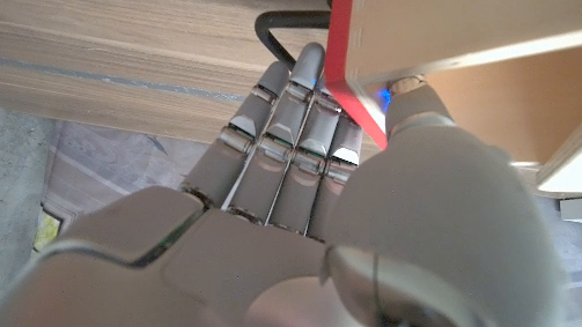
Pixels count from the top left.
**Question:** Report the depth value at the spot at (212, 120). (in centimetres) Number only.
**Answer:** 46.1

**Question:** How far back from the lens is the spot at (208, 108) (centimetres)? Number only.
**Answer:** 40.9

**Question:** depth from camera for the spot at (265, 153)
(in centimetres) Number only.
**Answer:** 10.8

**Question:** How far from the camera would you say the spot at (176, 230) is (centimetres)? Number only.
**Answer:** 6.8

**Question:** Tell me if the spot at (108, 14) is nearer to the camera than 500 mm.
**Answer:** yes

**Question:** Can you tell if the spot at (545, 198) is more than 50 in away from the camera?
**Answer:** no

